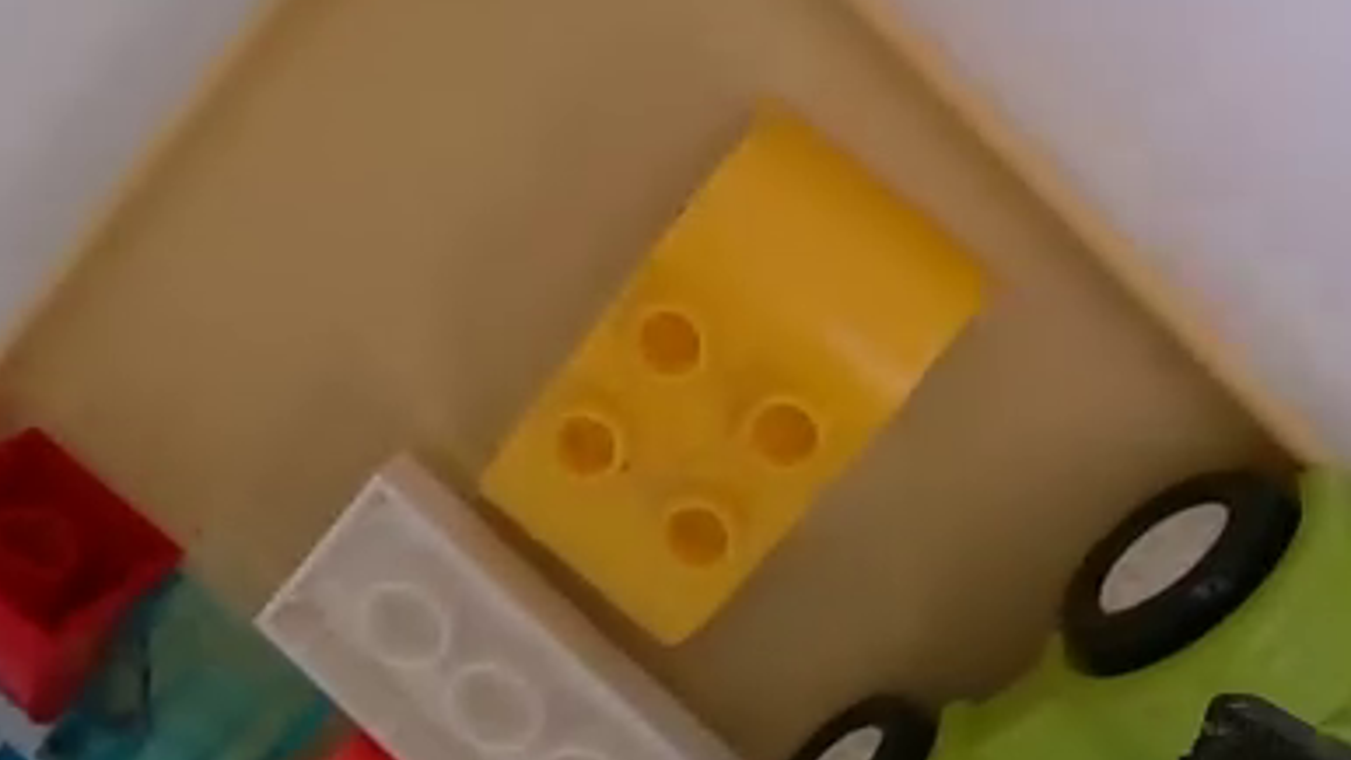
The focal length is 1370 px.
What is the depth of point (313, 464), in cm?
19.8
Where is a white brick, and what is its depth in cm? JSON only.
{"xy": [505, 695], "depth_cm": 17.9}
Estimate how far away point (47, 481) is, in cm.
20.5
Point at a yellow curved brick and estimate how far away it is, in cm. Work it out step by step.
Pixel: (740, 372)
Edges: (575, 572), (888, 186)
Apparent span = sqrt((888 - 575)**2 + (572 - 186)**2) = 497 px
Physical span ~ 5.9 cm
Distance = focal length * physical span / apparent span = 1370 * 5.9 / 497 = 16.3 cm
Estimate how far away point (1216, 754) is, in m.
0.09
